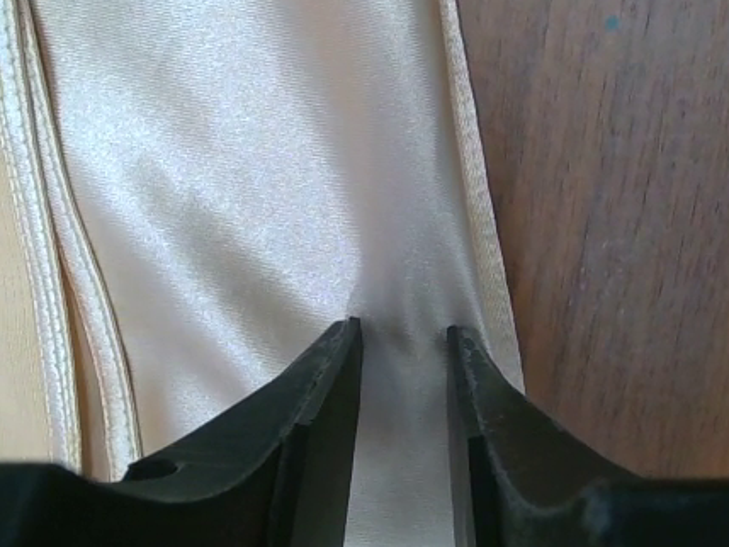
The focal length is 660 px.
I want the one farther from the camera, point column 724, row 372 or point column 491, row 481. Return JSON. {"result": "point column 724, row 372"}
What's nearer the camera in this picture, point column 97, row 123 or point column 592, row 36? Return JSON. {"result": "point column 592, row 36"}
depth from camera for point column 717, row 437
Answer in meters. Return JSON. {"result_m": 0.148}
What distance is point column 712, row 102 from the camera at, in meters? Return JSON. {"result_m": 0.129}
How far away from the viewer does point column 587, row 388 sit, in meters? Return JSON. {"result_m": 0.151}
